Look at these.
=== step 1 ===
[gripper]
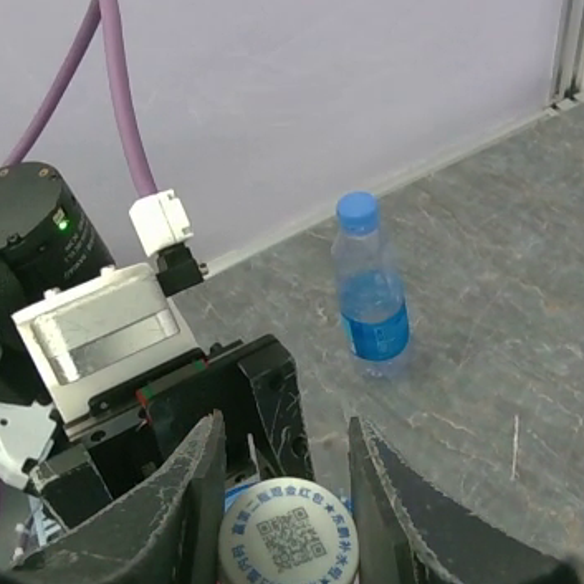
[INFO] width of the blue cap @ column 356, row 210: 34 millimeters
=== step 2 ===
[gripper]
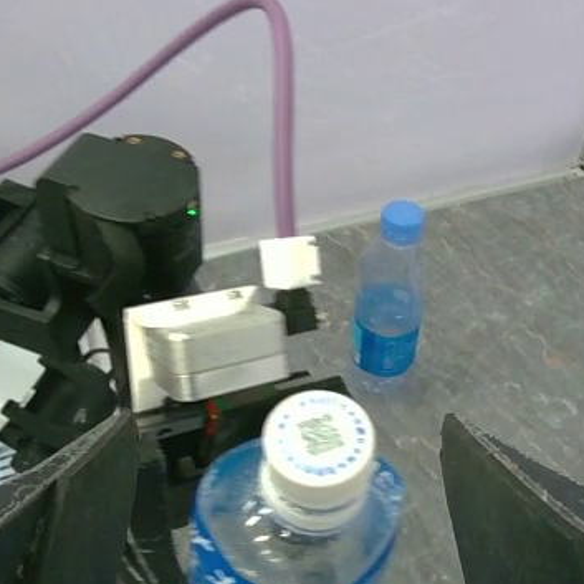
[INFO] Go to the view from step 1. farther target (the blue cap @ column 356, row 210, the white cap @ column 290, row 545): The blue cap
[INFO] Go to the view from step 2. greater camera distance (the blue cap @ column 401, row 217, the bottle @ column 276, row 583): The blue cap
